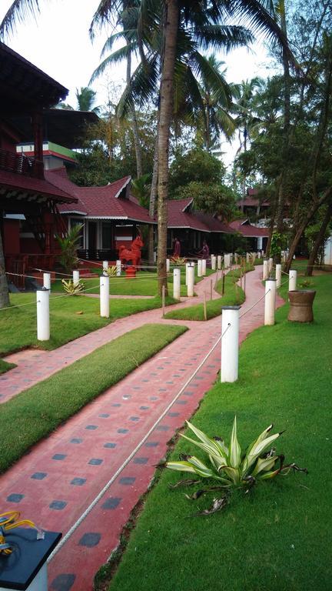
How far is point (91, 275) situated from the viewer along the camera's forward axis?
22062 mm

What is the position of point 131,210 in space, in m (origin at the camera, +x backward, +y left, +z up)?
(-28.05, 2.00, 4.85)

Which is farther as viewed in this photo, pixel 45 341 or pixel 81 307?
pixel 81 307

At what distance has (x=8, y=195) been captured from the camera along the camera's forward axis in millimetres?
17781

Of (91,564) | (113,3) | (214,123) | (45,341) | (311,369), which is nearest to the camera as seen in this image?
(91,564)

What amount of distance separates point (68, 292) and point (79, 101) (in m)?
37.5

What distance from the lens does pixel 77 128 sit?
1523 inches

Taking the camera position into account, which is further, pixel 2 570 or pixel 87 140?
pixel 87 140

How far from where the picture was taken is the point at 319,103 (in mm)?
18797

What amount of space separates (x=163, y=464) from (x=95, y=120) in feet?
121

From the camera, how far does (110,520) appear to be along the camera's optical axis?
3539 millimetres

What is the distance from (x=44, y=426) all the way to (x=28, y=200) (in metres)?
15.3

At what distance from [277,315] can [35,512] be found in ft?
32.1

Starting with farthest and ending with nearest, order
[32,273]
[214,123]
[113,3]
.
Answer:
1. [214,123]
2. [32,273]
3. [113,3]

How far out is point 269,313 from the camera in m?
11.2

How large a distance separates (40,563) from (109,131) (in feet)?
133

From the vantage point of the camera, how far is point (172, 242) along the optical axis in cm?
3619

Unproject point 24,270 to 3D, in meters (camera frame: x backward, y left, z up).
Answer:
(-18.59, 5.34, 0.95)

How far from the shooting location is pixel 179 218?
34125 mm

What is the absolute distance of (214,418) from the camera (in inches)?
202

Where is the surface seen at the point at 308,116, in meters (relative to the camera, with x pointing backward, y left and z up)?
(-20.39, -5.92, 7.43)

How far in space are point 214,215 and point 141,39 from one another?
27294 millimetres

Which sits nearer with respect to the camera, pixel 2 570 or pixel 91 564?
pixel 2 570
